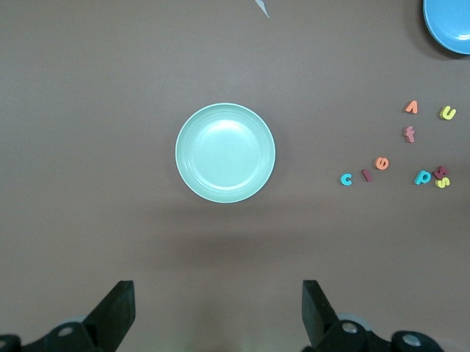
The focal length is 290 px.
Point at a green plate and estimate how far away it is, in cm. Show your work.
Pixel: (225, 149)
Edges: (175, 153), (275, 153)
Apparent size = 275 - 175 = 100 px
Actual size: about 19.6 cm
Distance = focal length * actual size / apparent size = 290 * 19.6 / 100 = 56.8 cm
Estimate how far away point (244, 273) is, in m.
0.630
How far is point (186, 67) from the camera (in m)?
0.563
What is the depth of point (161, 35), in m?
0.553
